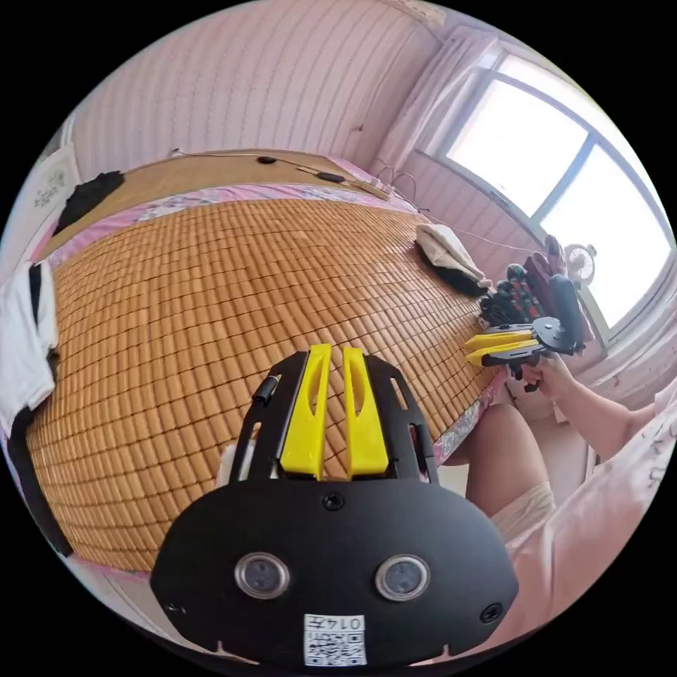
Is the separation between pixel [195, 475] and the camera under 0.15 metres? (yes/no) No
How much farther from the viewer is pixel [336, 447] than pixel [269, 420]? 0.199 metres
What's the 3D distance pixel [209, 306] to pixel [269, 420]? 0.341 metres
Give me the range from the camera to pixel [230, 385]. 0.267 metres
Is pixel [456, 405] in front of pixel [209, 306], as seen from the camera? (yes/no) No
